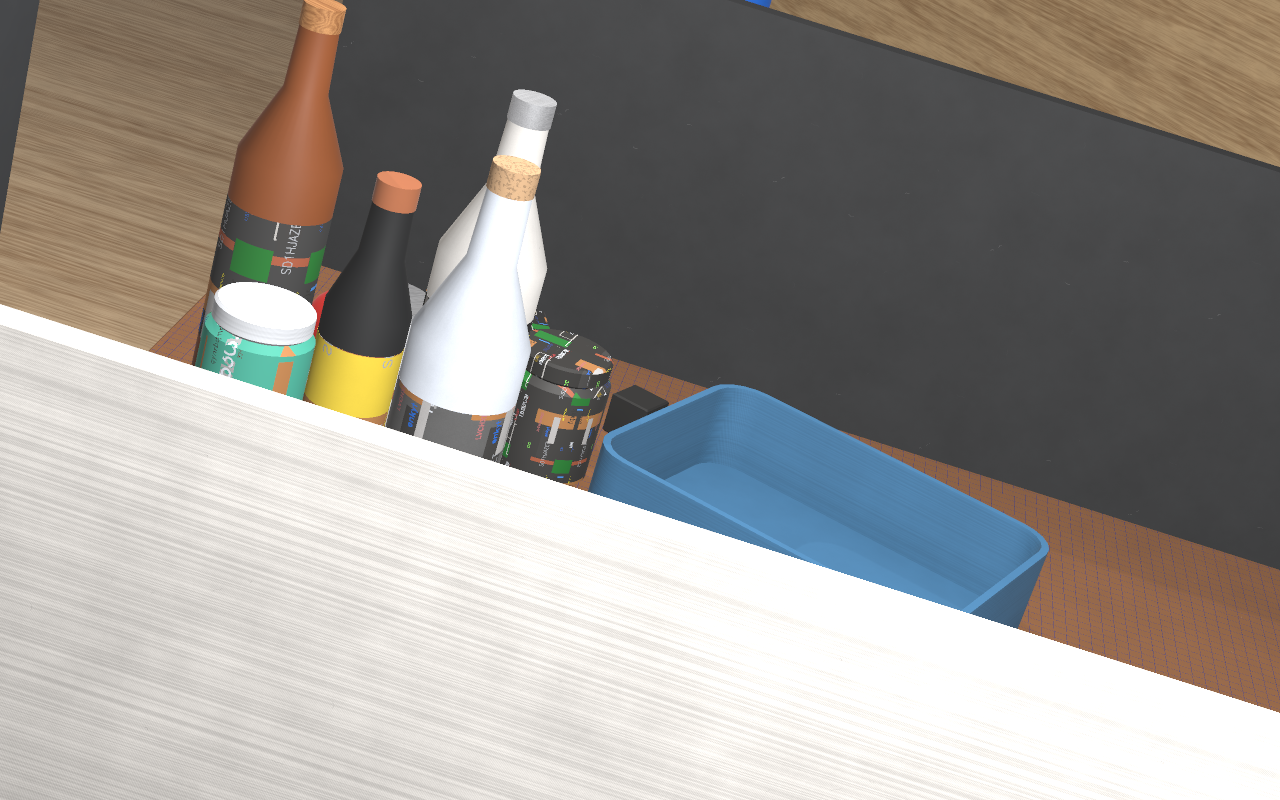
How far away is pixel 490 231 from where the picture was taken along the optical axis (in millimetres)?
1344

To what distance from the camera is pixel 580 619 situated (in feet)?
3.343

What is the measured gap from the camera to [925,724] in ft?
3.323

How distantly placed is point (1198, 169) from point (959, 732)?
3.471 ft

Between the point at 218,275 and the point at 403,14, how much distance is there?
19.25 inches

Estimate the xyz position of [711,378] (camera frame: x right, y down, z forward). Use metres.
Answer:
(0.067, -0.020, 2.088)

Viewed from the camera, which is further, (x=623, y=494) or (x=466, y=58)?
(x=466, y=58)

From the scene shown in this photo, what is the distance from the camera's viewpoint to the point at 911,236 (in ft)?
6.591

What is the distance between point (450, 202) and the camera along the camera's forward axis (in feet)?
6.764

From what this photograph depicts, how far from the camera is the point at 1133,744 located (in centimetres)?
100.1

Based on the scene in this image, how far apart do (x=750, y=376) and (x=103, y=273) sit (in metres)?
1.619

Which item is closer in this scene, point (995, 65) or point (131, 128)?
point (131, 128)

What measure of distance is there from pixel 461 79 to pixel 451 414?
71.7cm

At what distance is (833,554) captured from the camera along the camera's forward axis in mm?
1671

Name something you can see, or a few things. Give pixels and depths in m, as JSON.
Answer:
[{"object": "jar", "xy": [559, 406], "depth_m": 1.609}]

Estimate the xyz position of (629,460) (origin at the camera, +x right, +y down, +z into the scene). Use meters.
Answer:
(-0.008, 0.044, 1.633)

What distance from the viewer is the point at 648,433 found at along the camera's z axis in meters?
1.641

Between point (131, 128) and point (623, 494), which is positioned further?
point (131, 128)
